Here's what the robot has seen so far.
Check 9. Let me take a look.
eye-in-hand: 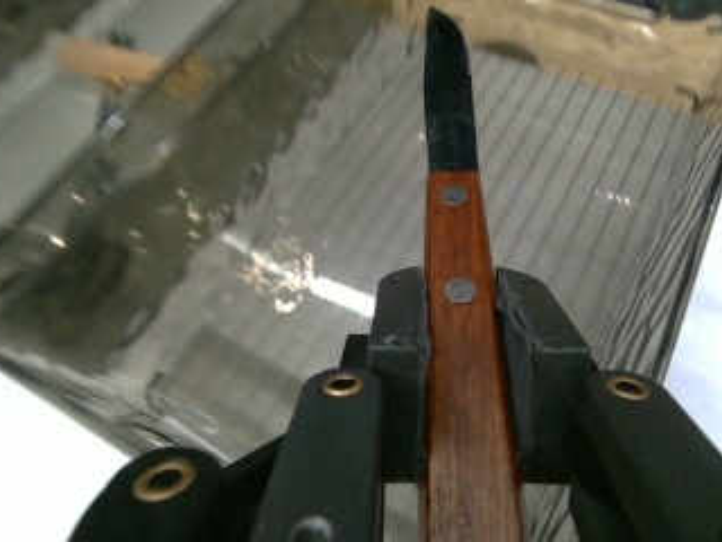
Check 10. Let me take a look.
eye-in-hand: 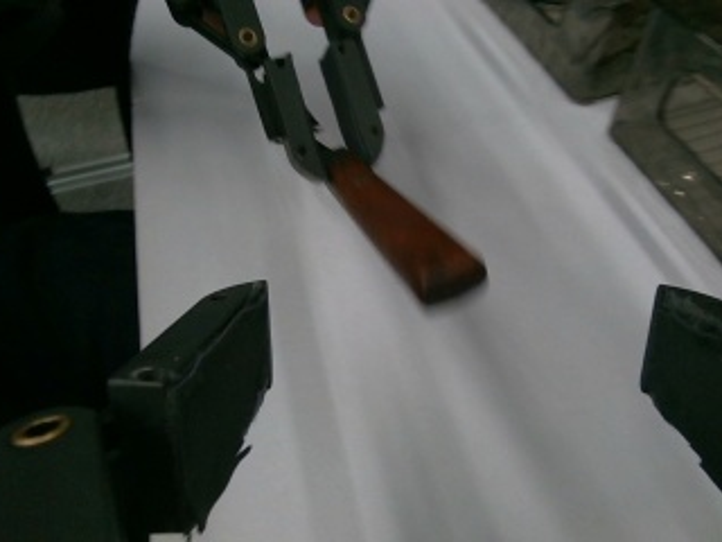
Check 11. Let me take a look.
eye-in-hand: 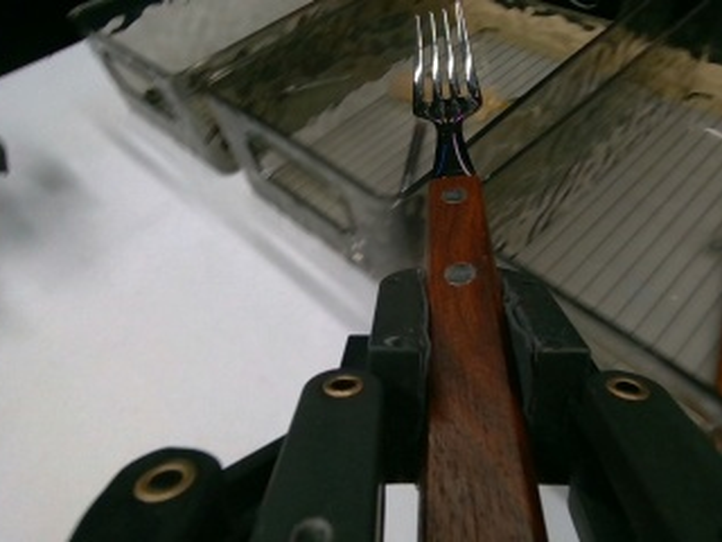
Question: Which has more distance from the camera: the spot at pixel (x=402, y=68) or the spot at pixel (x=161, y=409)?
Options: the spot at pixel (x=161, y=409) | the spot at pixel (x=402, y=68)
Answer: the spot at pixel (x=402, y=68)

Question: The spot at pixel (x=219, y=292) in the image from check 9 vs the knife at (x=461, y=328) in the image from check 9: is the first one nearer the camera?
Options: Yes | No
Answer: No

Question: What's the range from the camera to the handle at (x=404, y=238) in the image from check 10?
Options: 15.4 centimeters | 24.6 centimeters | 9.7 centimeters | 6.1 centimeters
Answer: 15.4 centimeters

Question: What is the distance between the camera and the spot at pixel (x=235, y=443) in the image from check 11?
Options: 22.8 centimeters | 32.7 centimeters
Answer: 22.8 centimeters

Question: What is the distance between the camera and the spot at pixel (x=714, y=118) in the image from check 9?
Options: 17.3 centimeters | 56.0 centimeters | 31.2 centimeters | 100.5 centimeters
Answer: 17.3 centimeters

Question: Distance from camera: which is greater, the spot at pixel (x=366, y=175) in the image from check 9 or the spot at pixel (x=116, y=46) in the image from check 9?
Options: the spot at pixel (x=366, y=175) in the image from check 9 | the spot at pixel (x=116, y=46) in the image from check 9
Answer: the spot at pixel (x=116, y=46) in the image from check 9

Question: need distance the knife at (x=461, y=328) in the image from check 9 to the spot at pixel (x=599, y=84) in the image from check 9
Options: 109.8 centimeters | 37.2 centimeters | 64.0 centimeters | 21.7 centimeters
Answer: 21.7 centimeters

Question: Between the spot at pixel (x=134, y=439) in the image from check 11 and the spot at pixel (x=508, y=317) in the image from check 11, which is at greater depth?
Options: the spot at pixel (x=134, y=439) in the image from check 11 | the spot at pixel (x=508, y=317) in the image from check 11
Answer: the spot at pixel (x=134, y=439) in the image from check 11

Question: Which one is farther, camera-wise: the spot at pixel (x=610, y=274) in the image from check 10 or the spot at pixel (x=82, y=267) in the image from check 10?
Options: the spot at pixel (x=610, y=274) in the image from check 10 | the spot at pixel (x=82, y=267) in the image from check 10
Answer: the spot at pixel (x=82, y=267) in the image from check 10

